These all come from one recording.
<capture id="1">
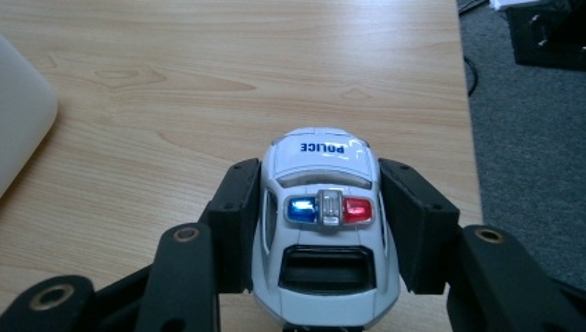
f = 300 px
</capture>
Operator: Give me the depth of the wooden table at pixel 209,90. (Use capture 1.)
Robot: Somewhere near 22.5 centimeters.
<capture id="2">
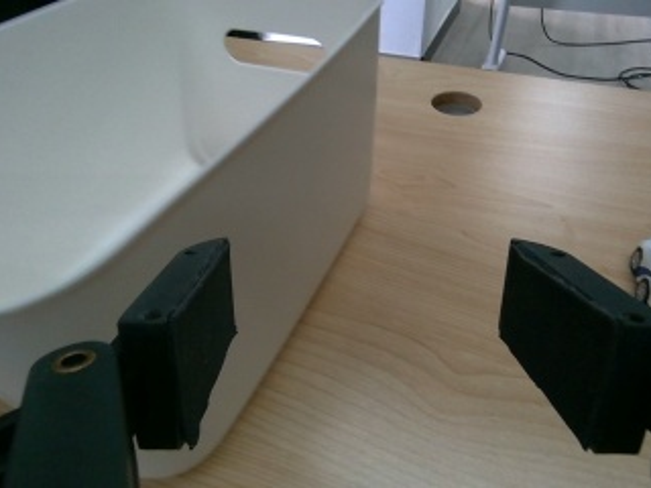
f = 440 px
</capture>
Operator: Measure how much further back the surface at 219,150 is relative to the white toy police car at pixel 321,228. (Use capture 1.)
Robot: by 11.8 centimeters
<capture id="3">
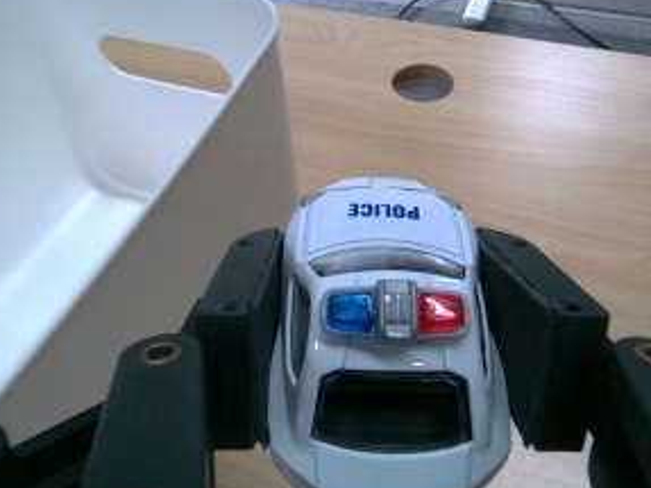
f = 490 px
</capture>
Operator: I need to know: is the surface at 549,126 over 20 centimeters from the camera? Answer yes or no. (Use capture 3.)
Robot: yes
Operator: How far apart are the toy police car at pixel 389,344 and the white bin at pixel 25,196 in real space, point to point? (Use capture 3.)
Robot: ~30.1 centimeters
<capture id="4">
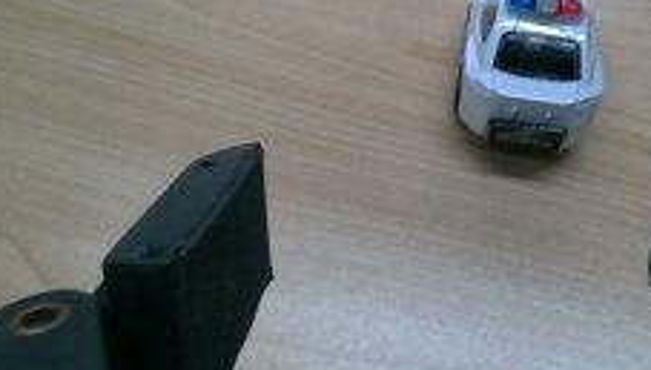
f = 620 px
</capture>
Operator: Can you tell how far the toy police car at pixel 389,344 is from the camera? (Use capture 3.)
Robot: Close to 8.2 centimeters.
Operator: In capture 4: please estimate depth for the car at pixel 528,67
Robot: About 16.6 centimeters from the camera.
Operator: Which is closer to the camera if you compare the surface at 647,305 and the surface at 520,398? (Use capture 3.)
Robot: The surface at 520,398 is closer.
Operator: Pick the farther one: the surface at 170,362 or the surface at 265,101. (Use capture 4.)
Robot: Looks like the surface at 265,101.
